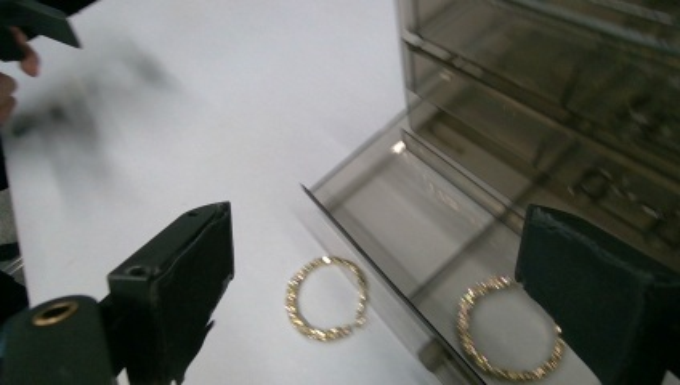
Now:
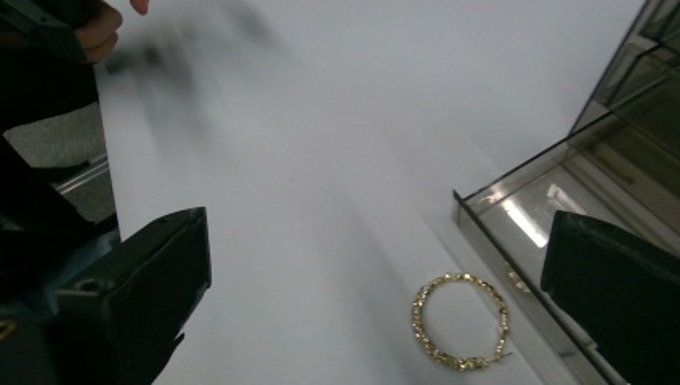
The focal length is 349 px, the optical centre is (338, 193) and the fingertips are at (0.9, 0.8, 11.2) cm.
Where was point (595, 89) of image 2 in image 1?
[404, 80]
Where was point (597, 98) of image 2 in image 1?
[408, 87]
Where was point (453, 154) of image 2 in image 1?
[318, 154]
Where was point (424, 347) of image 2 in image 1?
[298, 328]
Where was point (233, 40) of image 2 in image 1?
[133, 88]
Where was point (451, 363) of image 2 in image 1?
[322, 336]
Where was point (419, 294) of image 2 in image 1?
[293, 282]
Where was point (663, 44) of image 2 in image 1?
[425, 38]
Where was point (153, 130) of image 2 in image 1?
[59, 181]
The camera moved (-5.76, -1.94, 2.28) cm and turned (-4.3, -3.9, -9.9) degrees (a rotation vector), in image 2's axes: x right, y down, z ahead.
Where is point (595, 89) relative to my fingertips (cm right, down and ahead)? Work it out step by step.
Same point in image 1: (404, 80)
Lens distortion: small
Corrected for the turn = (404, 80) rotated by (4.3, 3.9, 9.9) degrees = (453, 64)
Disparity in x = 453 - 595 = -142 px
Pixels from centre = 453 - 338 = 115 px
Depth = (focal length * move right - pixels from centre * move ahead) / disparity = (349 * (-5.76) - 115 * 2.28) / (-142) = (-2010.24 - 262.2) / (-142) = -2272.44 / (-142) = 16.0 cm
Right of the camera: about 11.9 cm
Down from the camera: about -4.9 cm
Offset = (right, down, depth) - fingertips = (11.9, -4.9, 16.0) - (0.9, 0.8, 11.2) = (11.0, -5.7, 4.8) cm
Would closing now pinch that exact spot? no
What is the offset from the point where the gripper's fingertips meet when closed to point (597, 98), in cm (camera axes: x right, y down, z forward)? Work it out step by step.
Same point in image 1: (408, 87)
Lens distortion: small
Corrected for the turn = (408, 87) rotated by (4.3, 3.9, 9.9) degrees = (455, 72)
Disparity in x = 455 - 597 = -142 px
Pixels from centre = 455 - 338 = 117 px
Depth = (focal length * move right - pixels from centre * move ahead) / disparity = (349 * (-5.76) - 117 * 2.28) / (-142) = (-2010.24 - 266.76) / (-142) = -2277 / (-142) = 16.0 cm
Right of the camera: about 12.0 cm
Down from the camera: about -4.4 cm
Offset = (right, down, depth) - fingertips = (12.0, -4.4, 16.0) - (0.9, 0.8, 11.2) = (11.1, -5.2, 4.8) cm
Would closing now pinch that exact spot? no
